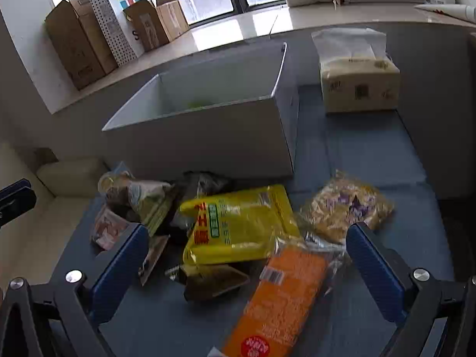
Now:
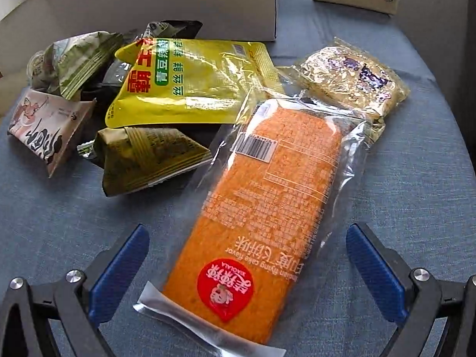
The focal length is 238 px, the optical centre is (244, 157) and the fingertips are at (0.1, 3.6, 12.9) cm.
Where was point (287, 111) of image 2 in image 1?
[292, 252]
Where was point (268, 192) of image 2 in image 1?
[279, 301]
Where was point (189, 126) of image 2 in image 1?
[235, 262]
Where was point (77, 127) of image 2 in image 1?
[159, 255]
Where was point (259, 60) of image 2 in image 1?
[279, 205]
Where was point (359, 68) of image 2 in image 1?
[350, 201]
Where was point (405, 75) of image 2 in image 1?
[395, 187]
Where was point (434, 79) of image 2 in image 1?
[425, 178]
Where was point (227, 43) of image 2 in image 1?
[255, 194]
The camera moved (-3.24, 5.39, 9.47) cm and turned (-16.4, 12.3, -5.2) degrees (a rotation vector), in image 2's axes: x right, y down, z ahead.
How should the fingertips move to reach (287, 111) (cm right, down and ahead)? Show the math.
Match in image 1: (292, 252)
Lens distortion: too large to triangulate
Estimated depth ≈ 13.5 cm
Right of the camera = (x - centre x) * depth / focal length = (287 - 244) * 13.5 / 238 = 2.4 cm
Down from the camera = (y - centre y) * depth / focal length = (111 - 157) * 13.5 / 238 = -2.6 cm
Offset = (right, down, depth) - fingertips = (2.4, -2.6, 13.5) - (0.1, 3.6, 12.9) = (2.3, -6.2, 0.6) cm
Between the fingers? no
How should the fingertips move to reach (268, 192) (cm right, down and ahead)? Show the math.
Match in image 1: (279, 301)
Lens distortion: too large to triangulate
Estimated depth ≈ 11.3 cm
Right of the camera = (x - centre x) * depth / focal length = (268 - 244) * 11.3 / 238 = 1.1 cm
Down from the camera = (y - centre y) * depth / focal length = (192 - 157) * 11.3 / 238 = 1.7 cm
Offset = (right, down, depth) - fingertips = (1.1, 1.7, 11.3) - (0.1, 3.6, 12.9) = (1.0, -1.9, -1.6) cm
Between the fingers? no
